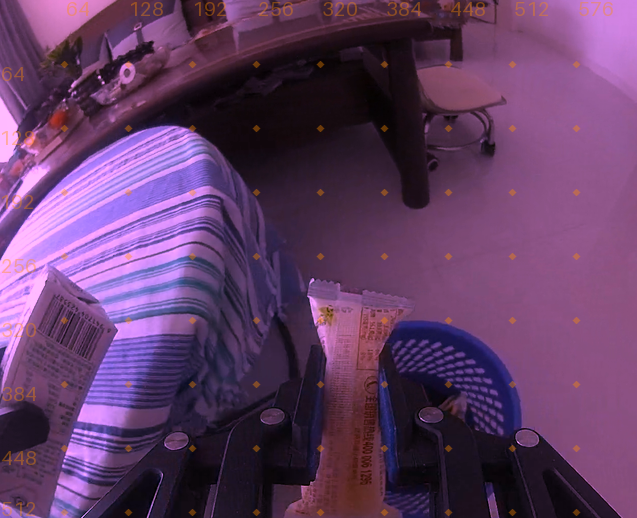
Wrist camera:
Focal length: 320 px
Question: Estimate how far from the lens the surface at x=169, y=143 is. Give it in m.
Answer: 0.387 m

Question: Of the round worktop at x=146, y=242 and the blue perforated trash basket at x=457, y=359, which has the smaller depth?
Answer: The round worktop

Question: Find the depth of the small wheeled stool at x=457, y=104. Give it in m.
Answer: 0.687 m

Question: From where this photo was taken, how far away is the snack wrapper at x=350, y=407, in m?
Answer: 0.100 m

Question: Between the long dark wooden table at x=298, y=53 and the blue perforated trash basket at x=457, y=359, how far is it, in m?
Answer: 0.543 m

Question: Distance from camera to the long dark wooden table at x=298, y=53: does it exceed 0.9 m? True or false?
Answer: False

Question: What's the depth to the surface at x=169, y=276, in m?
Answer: 0.227 m

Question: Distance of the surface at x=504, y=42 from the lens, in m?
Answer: 1.493 m

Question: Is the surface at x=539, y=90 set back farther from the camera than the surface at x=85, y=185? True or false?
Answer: True

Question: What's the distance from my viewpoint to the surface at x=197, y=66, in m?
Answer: 0.529 m

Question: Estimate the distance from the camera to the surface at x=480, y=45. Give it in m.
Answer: 1.466 m

